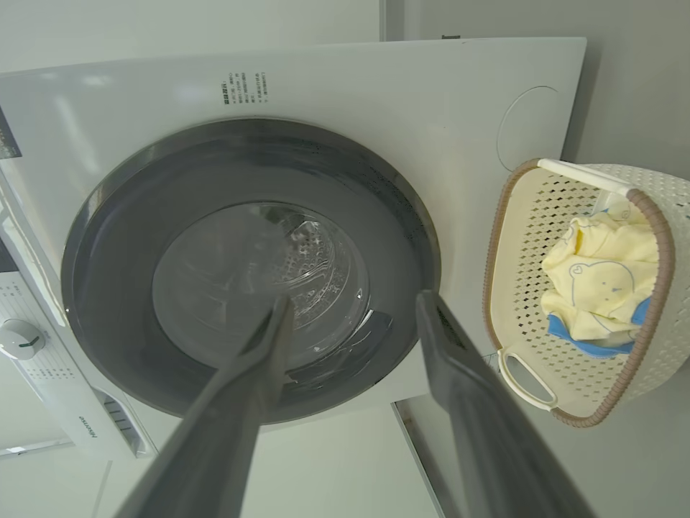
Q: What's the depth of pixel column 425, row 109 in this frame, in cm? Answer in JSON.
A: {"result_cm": 41.8}
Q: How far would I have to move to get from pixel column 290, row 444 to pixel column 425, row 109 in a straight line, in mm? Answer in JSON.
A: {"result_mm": 1240}
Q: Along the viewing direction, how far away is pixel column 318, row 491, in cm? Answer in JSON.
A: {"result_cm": 114.4}
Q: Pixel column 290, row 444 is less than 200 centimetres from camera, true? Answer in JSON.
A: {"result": true}
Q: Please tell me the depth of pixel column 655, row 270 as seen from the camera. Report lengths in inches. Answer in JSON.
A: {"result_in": 13.0}
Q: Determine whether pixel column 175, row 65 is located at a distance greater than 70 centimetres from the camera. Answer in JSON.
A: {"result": false}
